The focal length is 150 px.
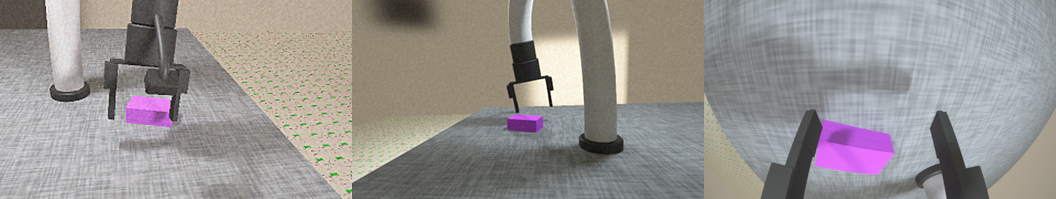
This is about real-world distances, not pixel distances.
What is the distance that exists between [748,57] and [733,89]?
60 mm

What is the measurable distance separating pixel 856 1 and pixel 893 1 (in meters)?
0.034

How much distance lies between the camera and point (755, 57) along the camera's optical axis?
114mm

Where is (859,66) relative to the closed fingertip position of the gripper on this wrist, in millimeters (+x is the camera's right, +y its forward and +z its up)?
(-17, 18, 50)

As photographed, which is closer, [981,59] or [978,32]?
[978,32]

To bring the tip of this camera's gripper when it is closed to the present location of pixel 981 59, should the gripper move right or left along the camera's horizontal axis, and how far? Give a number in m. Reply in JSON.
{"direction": "right", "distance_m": 0.138}

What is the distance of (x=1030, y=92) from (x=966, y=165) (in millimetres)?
254

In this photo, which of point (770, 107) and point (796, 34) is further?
point (770, 107)

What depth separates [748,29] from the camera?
0.097 metres

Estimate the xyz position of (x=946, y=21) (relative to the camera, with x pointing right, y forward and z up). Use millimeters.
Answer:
(69, 127, 81)

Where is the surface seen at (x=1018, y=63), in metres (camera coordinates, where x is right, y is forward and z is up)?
(0.237, 0.168, 0.062)

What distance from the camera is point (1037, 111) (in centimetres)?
28.4

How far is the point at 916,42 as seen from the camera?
13.7cm

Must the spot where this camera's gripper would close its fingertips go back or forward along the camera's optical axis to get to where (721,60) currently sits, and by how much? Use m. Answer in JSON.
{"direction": "back", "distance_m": 0.024}

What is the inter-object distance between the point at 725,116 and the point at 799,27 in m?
0.201

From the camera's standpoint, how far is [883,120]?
186mm

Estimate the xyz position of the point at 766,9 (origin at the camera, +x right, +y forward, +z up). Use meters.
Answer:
(-0.109, 0.092, 0.087)

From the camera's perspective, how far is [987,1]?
11.4 centimetres

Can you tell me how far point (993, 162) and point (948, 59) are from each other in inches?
18.94

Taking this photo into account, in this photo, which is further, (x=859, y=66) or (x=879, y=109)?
(x=879, y=109)

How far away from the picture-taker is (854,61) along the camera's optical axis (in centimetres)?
13.9

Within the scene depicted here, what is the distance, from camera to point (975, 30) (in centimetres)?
13.4

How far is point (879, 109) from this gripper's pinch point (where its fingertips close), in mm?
50

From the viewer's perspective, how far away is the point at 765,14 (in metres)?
0.095

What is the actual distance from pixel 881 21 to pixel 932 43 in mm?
57
